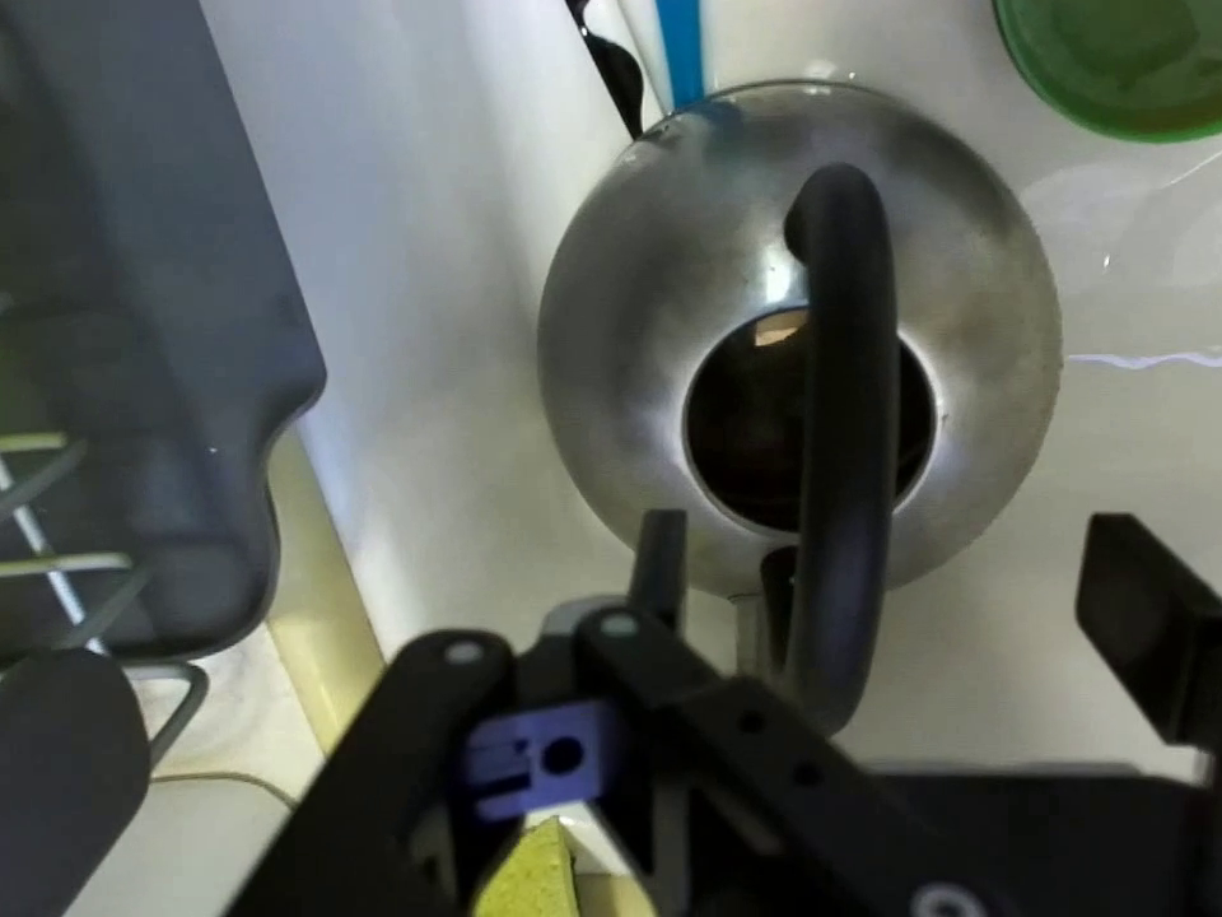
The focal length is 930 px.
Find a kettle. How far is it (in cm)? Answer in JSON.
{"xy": [717, 373], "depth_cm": 27.6}
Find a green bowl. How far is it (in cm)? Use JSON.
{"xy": [1157, 71], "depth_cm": 31.8}
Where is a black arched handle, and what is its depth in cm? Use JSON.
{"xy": [824, 613], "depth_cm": 18.2}
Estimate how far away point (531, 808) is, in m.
0.116
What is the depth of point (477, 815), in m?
0.112
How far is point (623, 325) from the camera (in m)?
0.287
